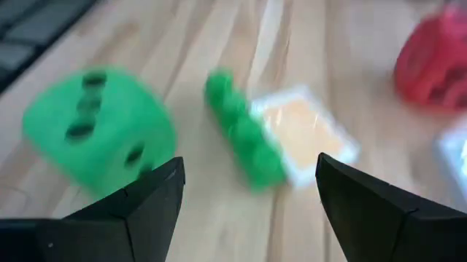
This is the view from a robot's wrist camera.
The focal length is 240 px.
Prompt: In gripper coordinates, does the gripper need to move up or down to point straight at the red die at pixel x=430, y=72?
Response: up

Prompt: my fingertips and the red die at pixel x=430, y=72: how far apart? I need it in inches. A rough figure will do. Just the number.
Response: 9

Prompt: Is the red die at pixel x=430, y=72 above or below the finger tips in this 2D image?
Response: above

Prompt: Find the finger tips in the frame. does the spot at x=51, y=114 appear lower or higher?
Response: higher

